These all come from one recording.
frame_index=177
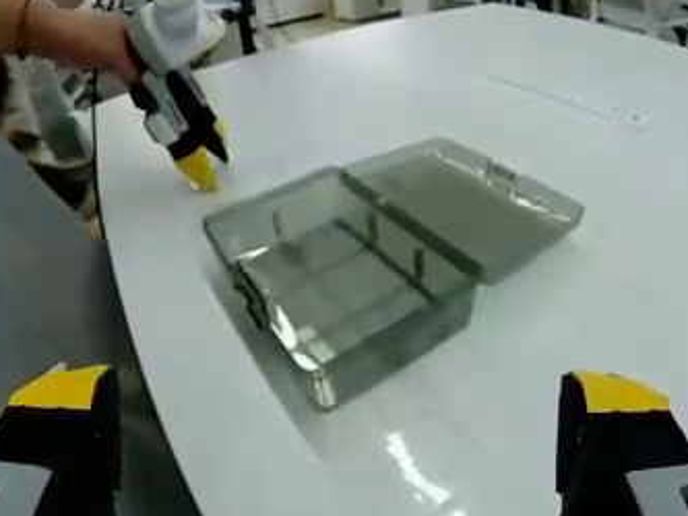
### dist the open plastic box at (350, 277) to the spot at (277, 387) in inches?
3.9 inches

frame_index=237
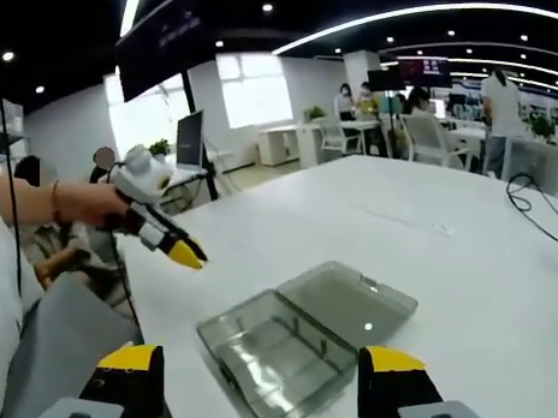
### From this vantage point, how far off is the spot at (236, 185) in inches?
160.7 inches

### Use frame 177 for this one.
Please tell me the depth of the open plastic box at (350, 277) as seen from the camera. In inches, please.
12.3 inches

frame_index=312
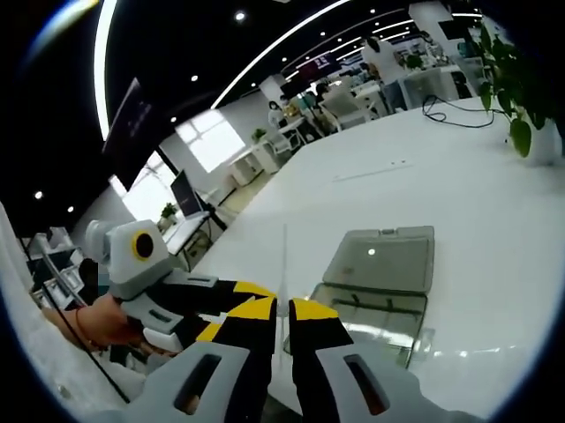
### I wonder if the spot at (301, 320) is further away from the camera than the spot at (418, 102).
No

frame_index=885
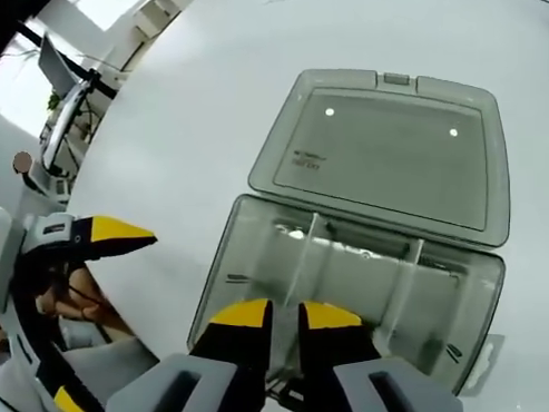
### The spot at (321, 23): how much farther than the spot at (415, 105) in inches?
4.0 inches

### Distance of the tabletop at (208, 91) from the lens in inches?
11.2 inches

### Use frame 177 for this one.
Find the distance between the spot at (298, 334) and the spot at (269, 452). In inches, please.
3.3 inches

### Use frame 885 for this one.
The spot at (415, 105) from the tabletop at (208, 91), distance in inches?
10.0 inches

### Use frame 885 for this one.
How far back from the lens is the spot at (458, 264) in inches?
4.5 inches

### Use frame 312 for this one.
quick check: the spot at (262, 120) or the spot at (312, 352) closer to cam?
The spot at (312, 352)

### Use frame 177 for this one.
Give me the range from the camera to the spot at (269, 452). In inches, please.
8.5 inches

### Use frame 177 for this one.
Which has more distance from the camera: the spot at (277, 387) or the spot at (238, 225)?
The spot at (238, 225)

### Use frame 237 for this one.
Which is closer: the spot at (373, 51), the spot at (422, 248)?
The spot at (422, 248)

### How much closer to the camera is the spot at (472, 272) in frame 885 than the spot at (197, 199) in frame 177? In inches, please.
12.2 inches

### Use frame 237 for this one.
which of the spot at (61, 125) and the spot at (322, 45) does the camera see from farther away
The spot at (322, 45)

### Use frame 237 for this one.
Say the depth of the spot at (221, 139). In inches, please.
197.4 inches

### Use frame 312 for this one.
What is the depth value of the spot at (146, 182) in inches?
147.5 inches

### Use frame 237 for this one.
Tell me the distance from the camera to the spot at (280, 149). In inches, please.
198.7 inches

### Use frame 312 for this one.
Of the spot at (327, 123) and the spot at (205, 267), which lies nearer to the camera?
The spot at (205, 267)

